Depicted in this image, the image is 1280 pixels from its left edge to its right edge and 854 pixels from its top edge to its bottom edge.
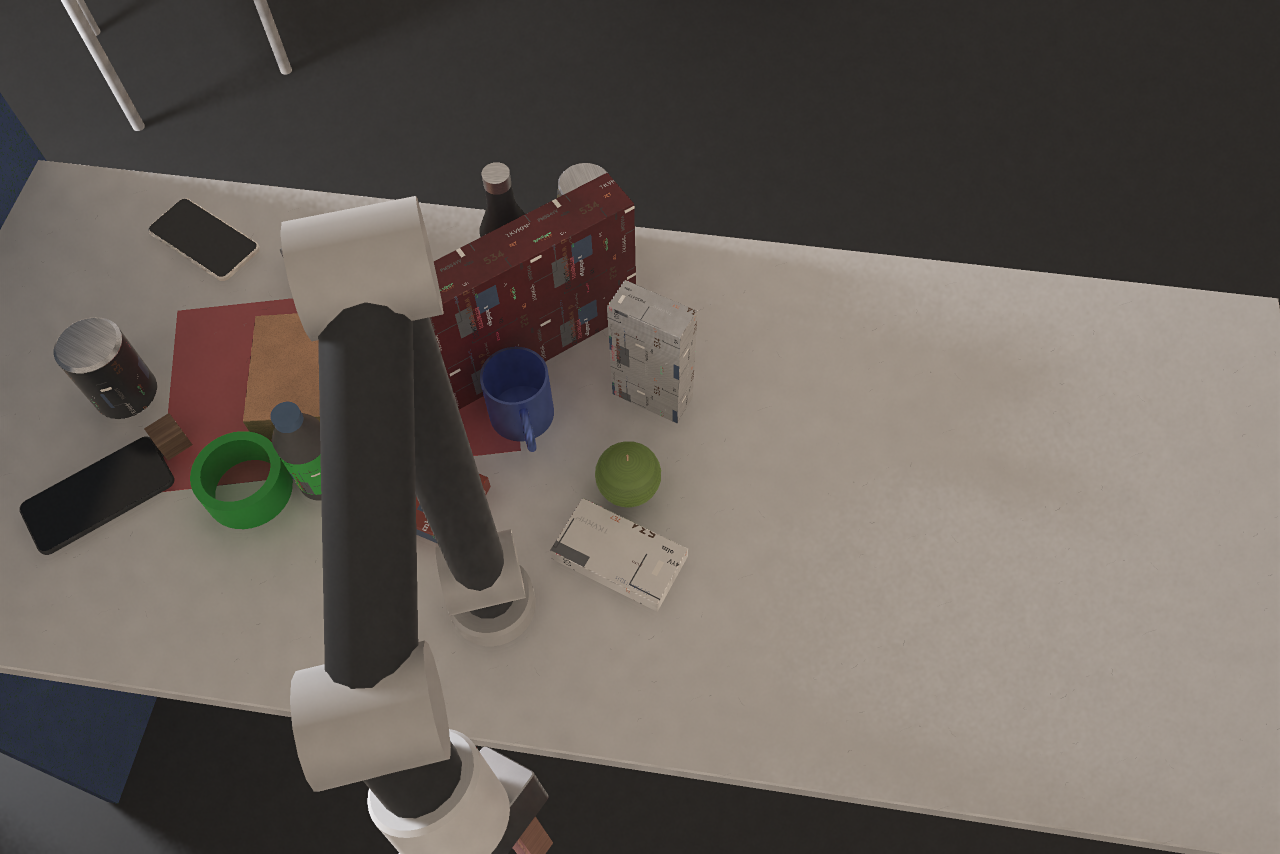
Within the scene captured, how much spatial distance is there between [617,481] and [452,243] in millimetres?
435

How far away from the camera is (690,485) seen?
126.6 centimetres

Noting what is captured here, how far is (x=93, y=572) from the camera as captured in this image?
1.22 meters

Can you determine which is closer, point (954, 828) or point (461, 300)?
point (461, 300)

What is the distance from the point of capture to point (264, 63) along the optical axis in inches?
111.44

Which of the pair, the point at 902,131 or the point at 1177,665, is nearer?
the point at 1177,665

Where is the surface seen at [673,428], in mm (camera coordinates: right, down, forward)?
(39, 2, 1303)

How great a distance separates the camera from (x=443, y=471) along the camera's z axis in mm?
839

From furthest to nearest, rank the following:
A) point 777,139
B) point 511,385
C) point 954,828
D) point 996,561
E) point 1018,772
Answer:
1. point 777,139
2. point 954,828
3. point 511,385
4. point 996,561
5. point 1018,772

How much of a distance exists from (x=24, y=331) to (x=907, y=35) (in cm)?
223.7

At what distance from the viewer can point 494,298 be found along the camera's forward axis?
119.1cm

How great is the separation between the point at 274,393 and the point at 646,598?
0.48 metres

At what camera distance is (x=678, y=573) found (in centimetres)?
121.4

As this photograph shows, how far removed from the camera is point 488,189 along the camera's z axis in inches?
47.06

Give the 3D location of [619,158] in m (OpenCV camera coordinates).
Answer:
(-0.049, -0.637, 2.661)

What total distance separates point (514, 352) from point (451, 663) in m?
0.35

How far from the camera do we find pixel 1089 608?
1190 mm
